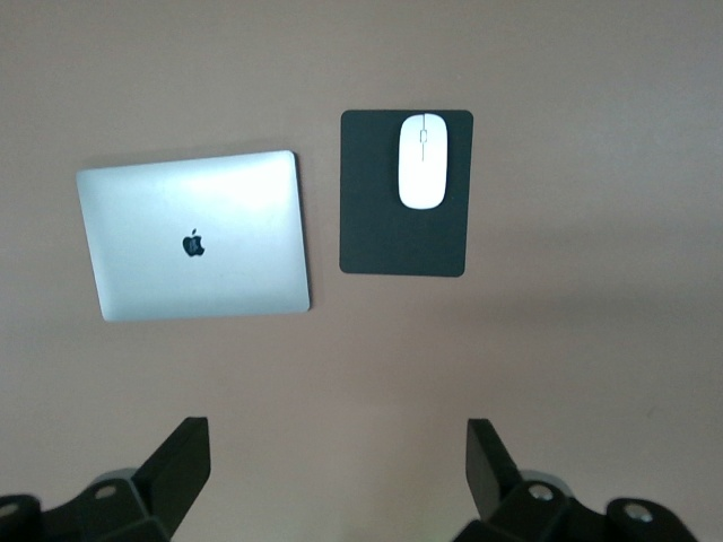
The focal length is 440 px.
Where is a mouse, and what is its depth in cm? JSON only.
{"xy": [423, 136], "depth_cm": 52.8}
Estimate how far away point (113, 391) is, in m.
0.655
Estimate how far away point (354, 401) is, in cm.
62.2
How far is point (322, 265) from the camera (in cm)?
59.0
